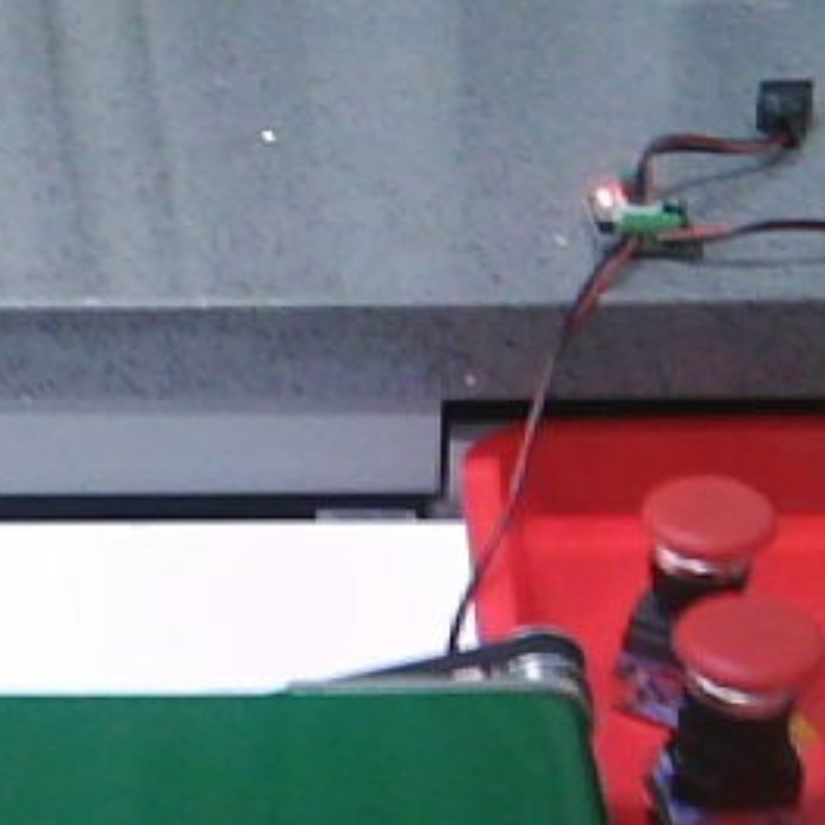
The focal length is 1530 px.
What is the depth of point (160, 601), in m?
0.556
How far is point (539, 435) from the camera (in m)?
0.565
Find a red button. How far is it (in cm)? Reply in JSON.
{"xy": [704, 517], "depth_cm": 44.7}
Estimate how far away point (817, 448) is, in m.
0.561
